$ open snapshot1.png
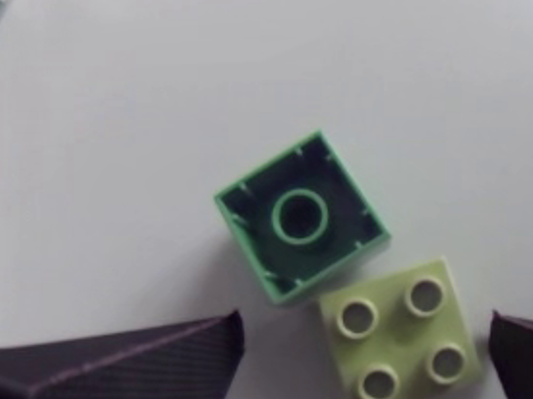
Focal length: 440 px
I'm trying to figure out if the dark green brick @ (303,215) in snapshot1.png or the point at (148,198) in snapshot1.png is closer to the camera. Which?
dark green brick @ (303,215) in snapshot1.png
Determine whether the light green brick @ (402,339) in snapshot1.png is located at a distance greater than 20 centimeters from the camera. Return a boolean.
false
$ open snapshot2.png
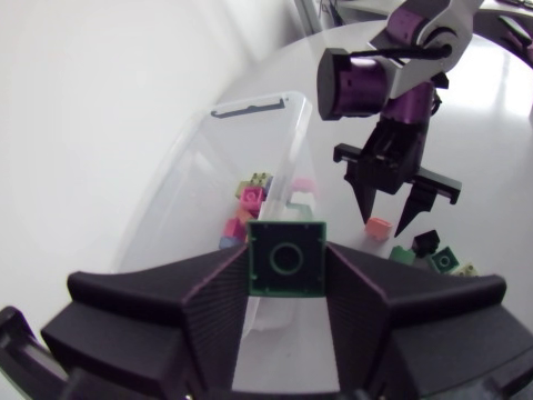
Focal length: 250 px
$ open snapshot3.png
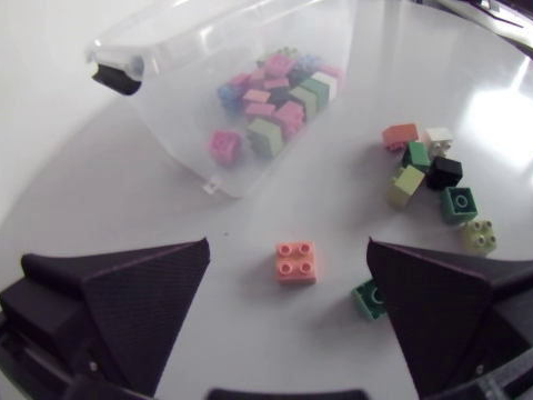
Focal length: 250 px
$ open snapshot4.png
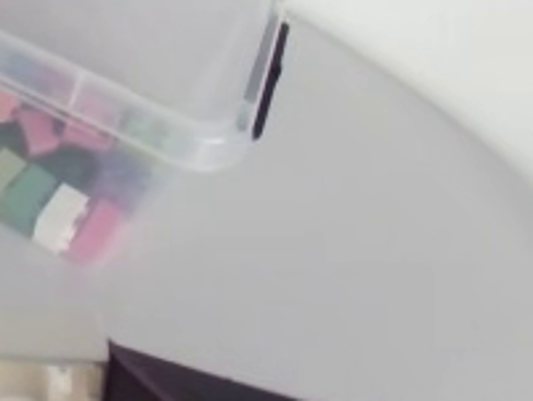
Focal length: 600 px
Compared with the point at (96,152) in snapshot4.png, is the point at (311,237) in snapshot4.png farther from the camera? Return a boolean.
true
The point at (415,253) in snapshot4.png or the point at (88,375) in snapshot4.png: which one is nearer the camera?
point at (88,375) in snapshot4.png
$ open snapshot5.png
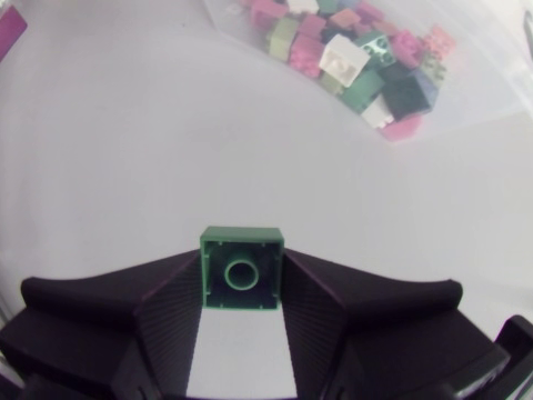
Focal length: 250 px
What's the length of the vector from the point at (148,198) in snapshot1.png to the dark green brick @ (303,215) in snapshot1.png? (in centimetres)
5.7
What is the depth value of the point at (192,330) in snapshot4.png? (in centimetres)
38.7
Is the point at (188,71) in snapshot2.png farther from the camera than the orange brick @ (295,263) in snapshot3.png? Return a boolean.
true
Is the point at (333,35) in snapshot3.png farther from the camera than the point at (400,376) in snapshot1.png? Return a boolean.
true
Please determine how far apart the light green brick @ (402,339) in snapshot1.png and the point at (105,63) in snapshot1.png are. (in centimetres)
14.6
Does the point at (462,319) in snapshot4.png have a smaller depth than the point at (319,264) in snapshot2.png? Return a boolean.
false
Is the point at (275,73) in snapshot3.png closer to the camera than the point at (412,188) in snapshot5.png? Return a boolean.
true
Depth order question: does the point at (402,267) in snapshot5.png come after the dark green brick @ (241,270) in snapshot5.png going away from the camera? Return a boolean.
true
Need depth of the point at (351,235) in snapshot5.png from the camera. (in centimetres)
21.6
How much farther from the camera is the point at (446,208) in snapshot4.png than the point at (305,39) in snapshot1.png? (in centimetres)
45.2
